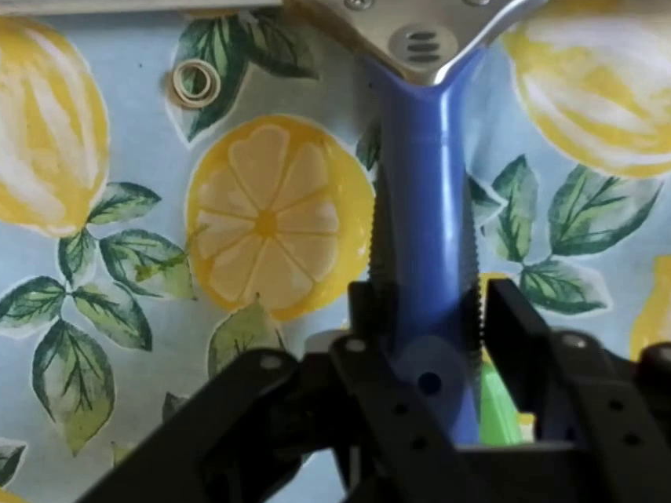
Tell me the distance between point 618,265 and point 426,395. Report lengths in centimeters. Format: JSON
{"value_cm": 10.8}
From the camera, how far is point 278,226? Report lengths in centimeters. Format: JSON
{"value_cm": 22.1}
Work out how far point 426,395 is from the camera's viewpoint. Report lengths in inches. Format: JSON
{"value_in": 6.4}
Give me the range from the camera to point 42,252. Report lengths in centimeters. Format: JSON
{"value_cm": 22.6}
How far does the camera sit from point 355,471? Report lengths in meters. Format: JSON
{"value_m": 0.111}
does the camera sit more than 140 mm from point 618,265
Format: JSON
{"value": true}
